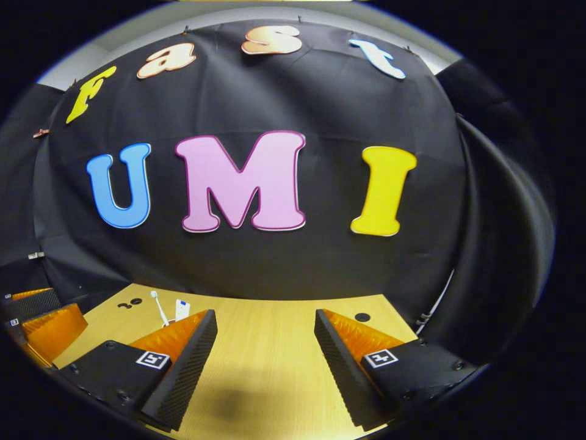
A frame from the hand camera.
Of the desktop at [269, 367] and the point at [276, 97], the one sitting further away is the point at [276, 97].
The point at [283, 179] has a depth from the camera of 52.0 centimeters.
The distance from the camera to the point at [122, 207] minus the distance to the point at [262, 357] comes out to 7.6 centimeters.
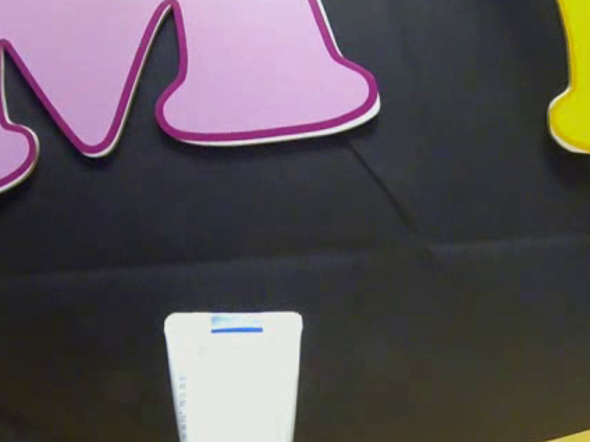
Of the toothpaste tube at [231, 434] and the point at [334, 288], the one sitting further away is the point at [334, 288].
The point at [541, 46] has a depth from the camera of 30.6 centimeters.
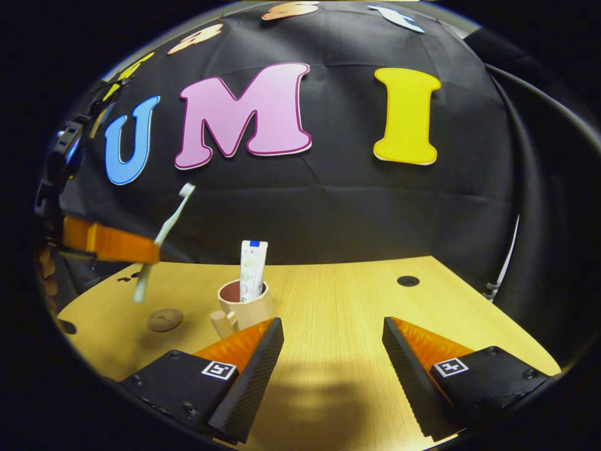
Of the desktop at [335, 300] and the cup at [244, 305], the one sitting further away is the desktop.
The toothpaste at [253, 269] has a depth from the camera of 29.2 centimeters.
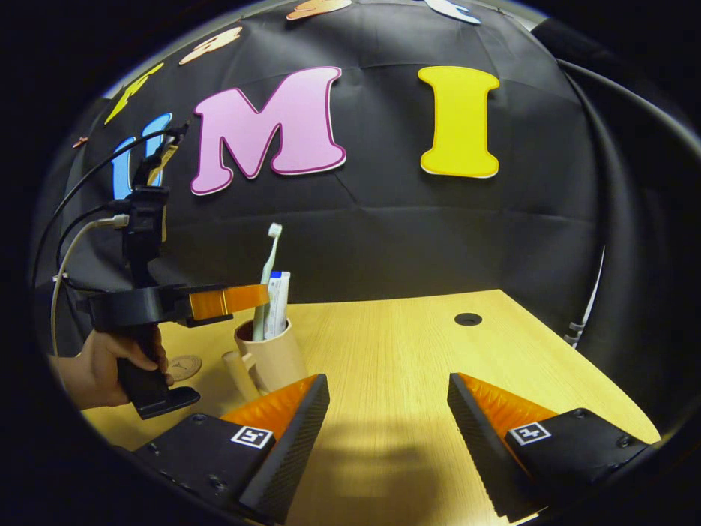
Of the point at [304, 247] and the cup at [271, 359], the one sitting further away is the point at [304, 247].
The point at [220, 166] has a depth from the camera of 44.7 centimeters.
